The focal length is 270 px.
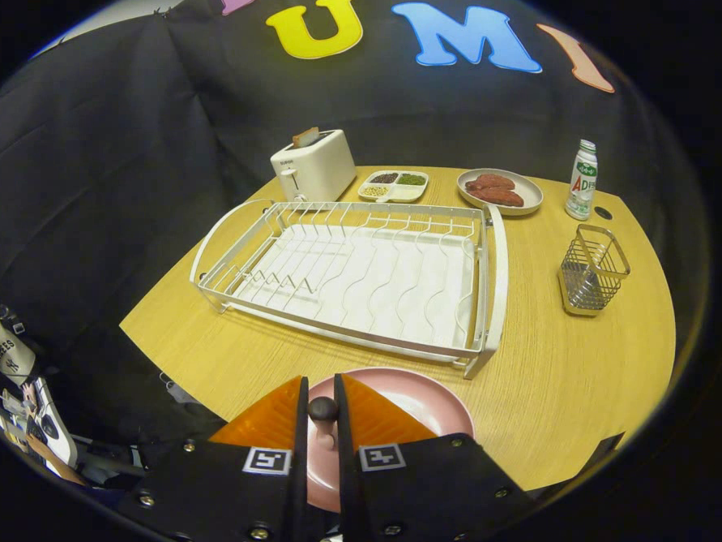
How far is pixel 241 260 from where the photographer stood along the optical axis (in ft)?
1.52

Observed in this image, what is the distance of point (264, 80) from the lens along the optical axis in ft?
1.97

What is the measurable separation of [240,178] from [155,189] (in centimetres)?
36.8

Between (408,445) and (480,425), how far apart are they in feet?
0.64

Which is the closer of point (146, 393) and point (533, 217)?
point (533, 217)

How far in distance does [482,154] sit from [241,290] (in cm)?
71.2

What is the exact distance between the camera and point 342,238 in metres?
0.47

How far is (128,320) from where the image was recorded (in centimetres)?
38.9

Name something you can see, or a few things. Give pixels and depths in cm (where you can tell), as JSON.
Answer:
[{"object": "white toaster", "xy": [313, 165], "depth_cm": 49.8}, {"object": "wire basket", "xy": [592, 270]}, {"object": "spoon", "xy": [322, 414]}, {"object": "pink plate", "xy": [421, 397], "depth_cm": 23.2}, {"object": "white dish rack", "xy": [361, 276], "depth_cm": 38.7}, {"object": "small bottle", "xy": [581, 180]}]

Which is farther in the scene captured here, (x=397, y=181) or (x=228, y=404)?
(x=397, y=181)

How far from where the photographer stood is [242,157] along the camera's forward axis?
0.88m

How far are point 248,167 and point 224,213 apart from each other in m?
0.24

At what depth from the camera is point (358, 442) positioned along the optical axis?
7.9 cm

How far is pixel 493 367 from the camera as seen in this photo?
24.9 cm

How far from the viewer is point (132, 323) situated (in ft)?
1.25

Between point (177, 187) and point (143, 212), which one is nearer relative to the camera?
point (143, 212)

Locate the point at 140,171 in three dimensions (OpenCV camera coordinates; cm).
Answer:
(-72.3, -39.9, 60.3)

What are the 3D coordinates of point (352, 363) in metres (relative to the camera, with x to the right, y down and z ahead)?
(-0.007, 0.118, 0.283)
